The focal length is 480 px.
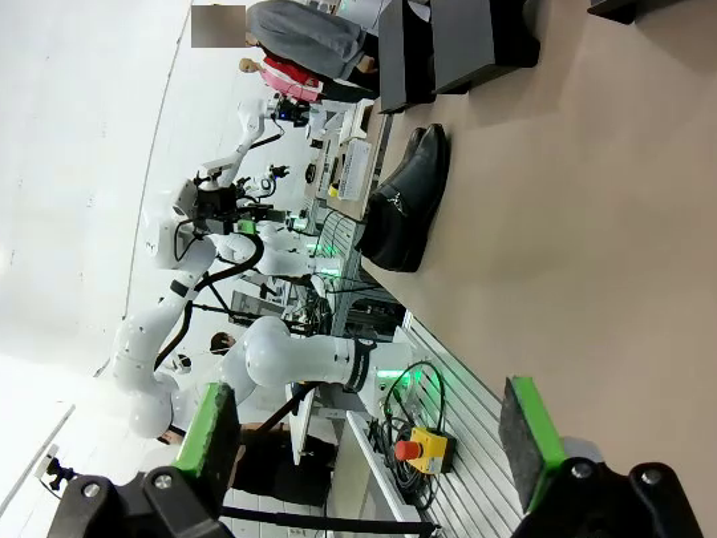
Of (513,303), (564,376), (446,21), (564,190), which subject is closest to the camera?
(564,376)

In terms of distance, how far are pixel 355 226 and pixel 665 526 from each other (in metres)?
2.163

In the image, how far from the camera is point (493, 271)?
590mm

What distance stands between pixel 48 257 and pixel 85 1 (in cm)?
261.8

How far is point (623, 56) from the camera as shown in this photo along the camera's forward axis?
390mm

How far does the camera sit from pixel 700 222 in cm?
28.9

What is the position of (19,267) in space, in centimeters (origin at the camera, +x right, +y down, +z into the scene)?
(-342.2, 0.3, 401.9)

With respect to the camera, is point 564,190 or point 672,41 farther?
point 564,190

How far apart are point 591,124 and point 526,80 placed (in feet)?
0.589

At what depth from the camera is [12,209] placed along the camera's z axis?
390.9 cm

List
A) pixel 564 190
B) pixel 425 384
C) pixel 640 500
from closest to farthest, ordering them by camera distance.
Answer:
pixel 640 500 → pixel 564 190 → pixel 425 384

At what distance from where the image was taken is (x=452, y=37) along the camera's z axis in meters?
0.661

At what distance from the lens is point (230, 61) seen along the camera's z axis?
4.343 metres

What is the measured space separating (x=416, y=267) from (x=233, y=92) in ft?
13.675

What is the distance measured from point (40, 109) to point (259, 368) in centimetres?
442.3

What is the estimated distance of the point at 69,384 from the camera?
11.666ft

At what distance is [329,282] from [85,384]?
9.148 ft

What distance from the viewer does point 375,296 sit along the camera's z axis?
2.302m

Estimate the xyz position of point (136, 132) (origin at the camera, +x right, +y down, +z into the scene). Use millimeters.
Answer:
(-2148, -1315, 4184)

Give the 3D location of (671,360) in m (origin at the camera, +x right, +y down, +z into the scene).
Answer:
(0.227, 0.067, 0.294)

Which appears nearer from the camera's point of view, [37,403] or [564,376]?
[564,376]

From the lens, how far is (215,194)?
920 mm

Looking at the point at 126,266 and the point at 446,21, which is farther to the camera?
the point at 126,266
